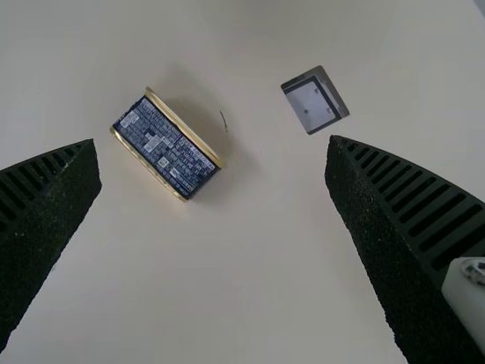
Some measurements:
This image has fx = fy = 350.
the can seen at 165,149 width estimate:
5 cm
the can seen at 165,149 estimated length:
9 cm
